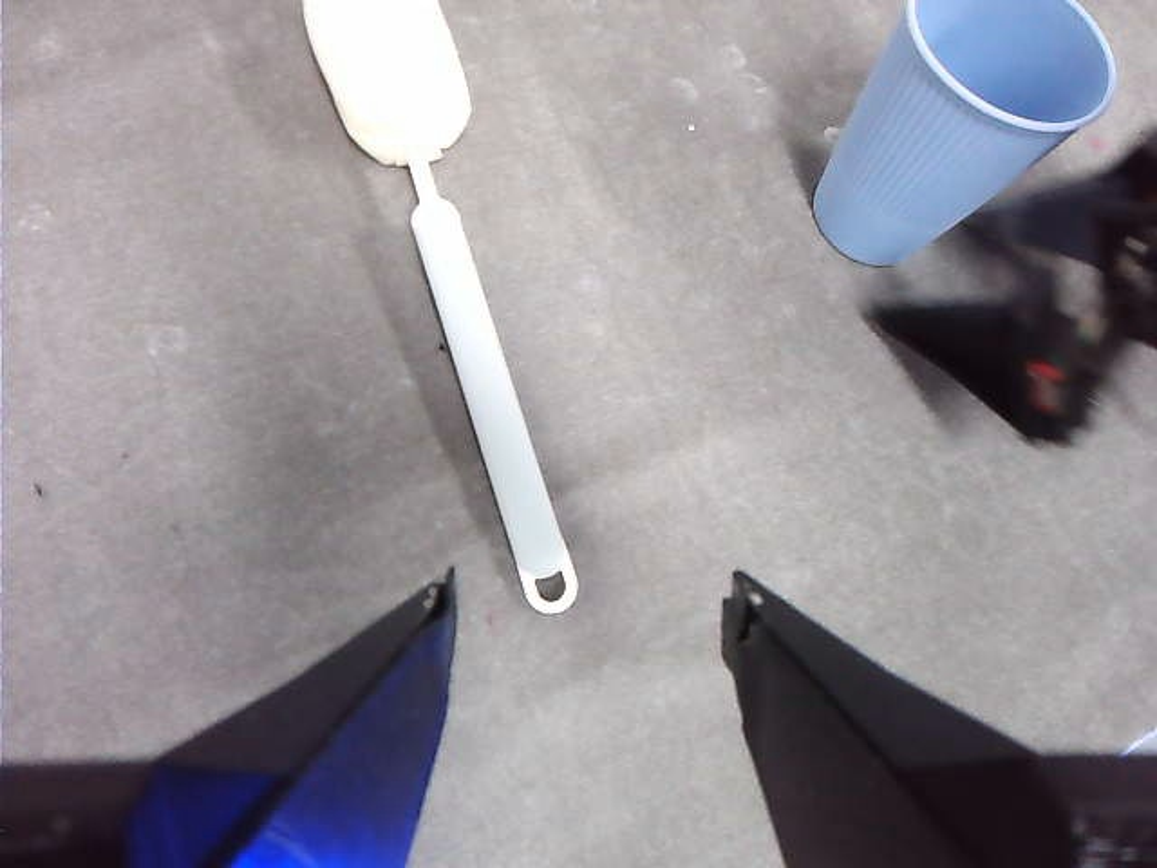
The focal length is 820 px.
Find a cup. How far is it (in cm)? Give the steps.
Pixel: (959, 127)
Endpoints: (889, 38), (1004, 187)
Size in the image = sqrt((1004 - 889)^2 + (187 - 38)^2) = 188 px
Real size: about 6.9 cm
Depth = focal length * real size / size in the image = 820 * 6.9 / 188 = 30.1 cm
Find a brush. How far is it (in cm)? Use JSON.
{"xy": [474, 346], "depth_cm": 30.8}
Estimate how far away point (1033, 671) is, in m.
0.32
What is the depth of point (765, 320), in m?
0.36
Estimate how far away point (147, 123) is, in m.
0.34
